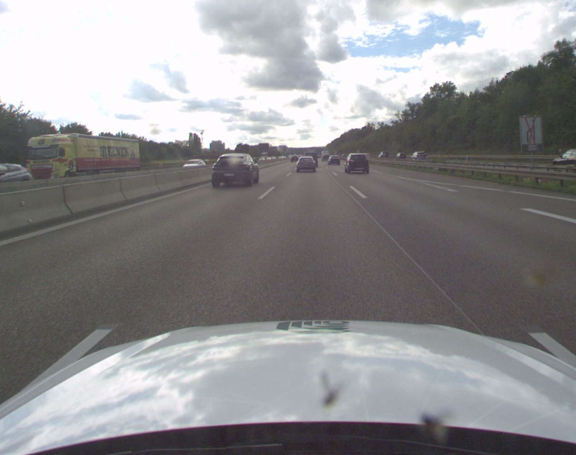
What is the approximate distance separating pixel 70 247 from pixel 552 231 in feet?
28.6

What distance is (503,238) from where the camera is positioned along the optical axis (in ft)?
25.6

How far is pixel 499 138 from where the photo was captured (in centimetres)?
6058

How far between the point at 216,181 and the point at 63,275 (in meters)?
14.4

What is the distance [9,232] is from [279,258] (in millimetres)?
6342

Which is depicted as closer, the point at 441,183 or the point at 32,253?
the point at 32,253

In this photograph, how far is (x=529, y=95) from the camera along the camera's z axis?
55455mm

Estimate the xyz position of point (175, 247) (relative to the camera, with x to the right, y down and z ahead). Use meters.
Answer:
(-1.86, 0.28, 7.63)

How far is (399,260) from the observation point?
638 cm

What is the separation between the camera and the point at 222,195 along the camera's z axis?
56.8ft

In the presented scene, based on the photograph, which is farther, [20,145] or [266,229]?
[20,145]

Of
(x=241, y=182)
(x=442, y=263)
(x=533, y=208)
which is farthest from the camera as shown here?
(x=241, y=182)

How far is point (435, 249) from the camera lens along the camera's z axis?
7.06 m

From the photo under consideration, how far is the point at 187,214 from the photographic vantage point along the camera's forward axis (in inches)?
472

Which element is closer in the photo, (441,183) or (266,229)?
(266,229)

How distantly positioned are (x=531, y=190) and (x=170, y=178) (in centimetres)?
1554

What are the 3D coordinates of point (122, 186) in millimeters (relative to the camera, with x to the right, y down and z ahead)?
(-5759, -1480, 15707)

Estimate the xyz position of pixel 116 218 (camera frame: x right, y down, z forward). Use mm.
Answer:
(-4317, -287, 11508)

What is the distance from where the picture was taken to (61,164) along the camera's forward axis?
35.4 metres

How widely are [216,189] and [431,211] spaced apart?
11.4 metres

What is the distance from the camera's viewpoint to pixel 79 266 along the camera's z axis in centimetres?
658

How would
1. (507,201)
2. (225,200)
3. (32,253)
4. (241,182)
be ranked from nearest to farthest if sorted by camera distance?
(32,253) → (507,201) → (225,200) → (241,182)

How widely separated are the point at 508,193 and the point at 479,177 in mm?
9291
